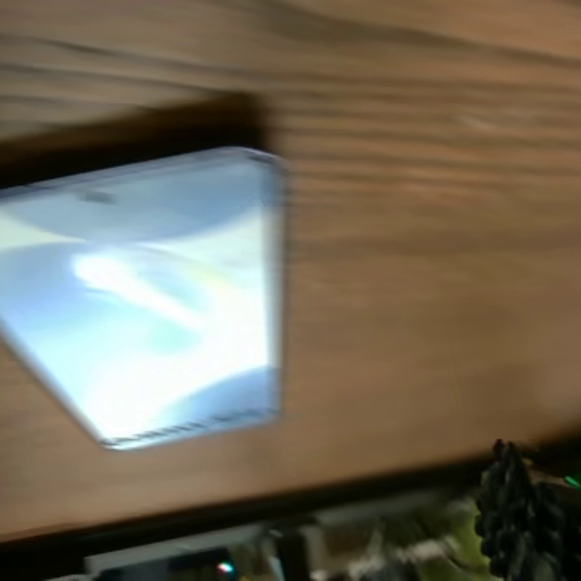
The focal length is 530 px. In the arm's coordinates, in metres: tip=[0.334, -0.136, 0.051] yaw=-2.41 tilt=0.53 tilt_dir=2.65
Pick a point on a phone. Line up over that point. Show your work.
Phone: pixel (108, 263)
Where the gripper would land: (195, 252)
Gap right in the image ≈ -0.020 m
Gap up in the image ≈ 0.000 m
Image right, in the arm's axes = (cos(yaw), sin(yaw)) = (cos(-2.41), sin(-2.41)) = (-0.744, -0.668)
Image up, in the arm's axes = (-sin(yaw), cos(yaw)) = (0.668, -0.744)
Move = gap right × image right + gap up × image up = -0.020 × (-0.744, -0.668) + 0.000 × (0.668, -0.744) = (0.015, 0.013) m
Target = tip + move = (0.334, -0.136) + (0.015, 0.013) = (0.349, -0.123) m
Length of the move = √(0.015² + 0.013²) = 0.01985 m
Lined up to begin with (within 0.02 m)? 0.01985 < 0.02, so yes
